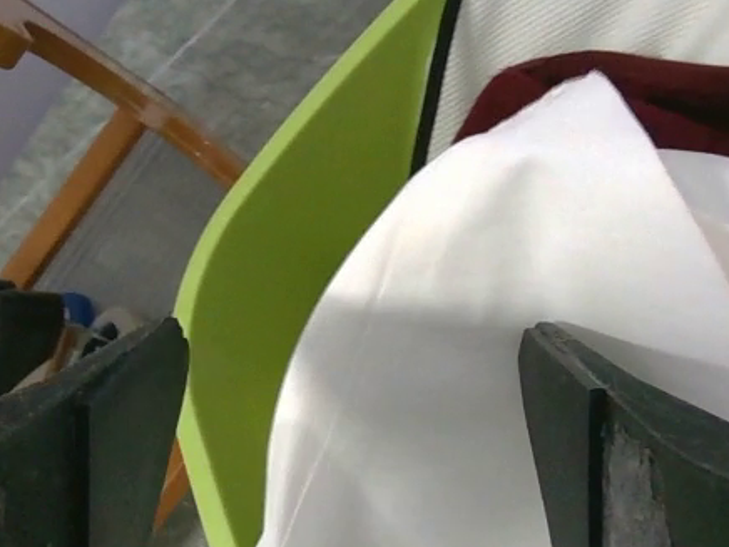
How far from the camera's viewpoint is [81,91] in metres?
0.458

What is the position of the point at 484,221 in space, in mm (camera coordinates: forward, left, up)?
(145, -24, 10)

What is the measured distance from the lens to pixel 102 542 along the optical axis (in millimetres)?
106

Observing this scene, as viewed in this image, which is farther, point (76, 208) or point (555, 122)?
point (76, 208)

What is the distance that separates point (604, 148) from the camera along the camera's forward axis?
5.13 inches

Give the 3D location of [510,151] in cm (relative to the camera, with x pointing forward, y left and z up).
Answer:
(14.2, -2.9, 2.4)

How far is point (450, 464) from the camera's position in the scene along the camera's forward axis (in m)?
0.160

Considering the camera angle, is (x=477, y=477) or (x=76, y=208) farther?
(x=76, y=208)

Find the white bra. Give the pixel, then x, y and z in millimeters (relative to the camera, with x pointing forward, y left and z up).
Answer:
(428, 335), at (155, -14, -13)

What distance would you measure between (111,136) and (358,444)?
274 mm

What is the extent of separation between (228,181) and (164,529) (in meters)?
0.145

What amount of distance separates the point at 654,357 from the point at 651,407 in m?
0.038

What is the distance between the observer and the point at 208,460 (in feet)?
0.642

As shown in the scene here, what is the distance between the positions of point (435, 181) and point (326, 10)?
9.29 inches

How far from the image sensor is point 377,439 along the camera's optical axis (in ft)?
0.528

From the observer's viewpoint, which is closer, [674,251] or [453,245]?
[674,251]

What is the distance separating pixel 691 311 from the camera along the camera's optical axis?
12.2cm

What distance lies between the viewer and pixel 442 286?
5.95 inches
